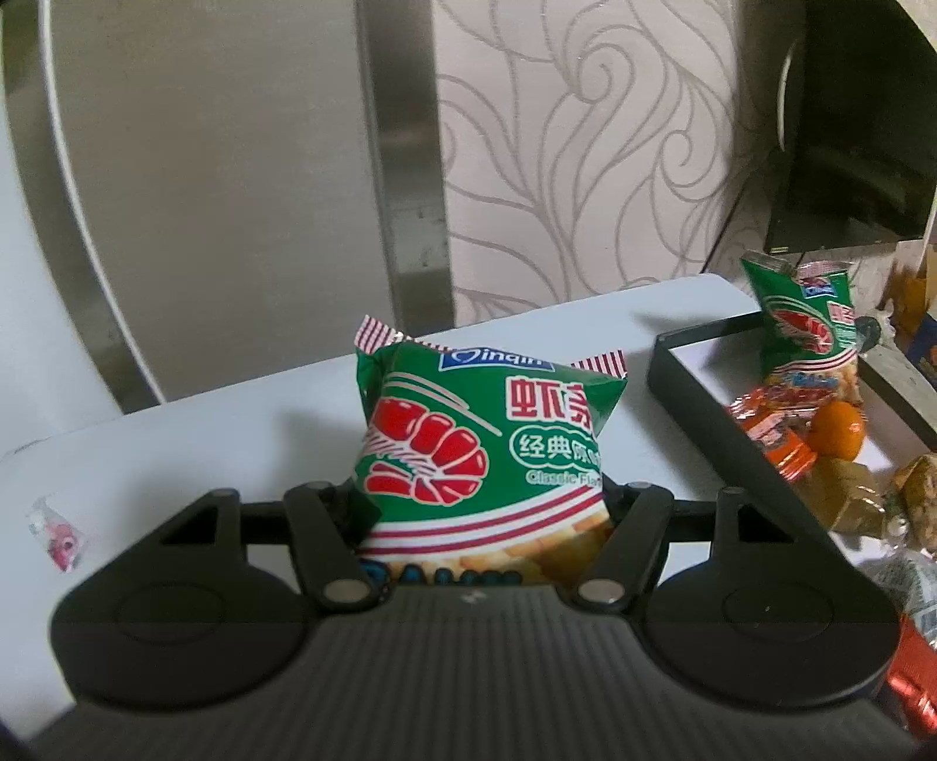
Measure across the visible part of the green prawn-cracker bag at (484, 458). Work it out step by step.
Real size ≈ 5.7 cm
Endpoints: (362, 446), (600, 471)
Size in the image = √((600 - 362)² + (471 - 446)²) = 239 px
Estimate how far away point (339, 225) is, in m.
0.35
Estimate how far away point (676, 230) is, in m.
0.53
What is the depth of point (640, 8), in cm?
33.0
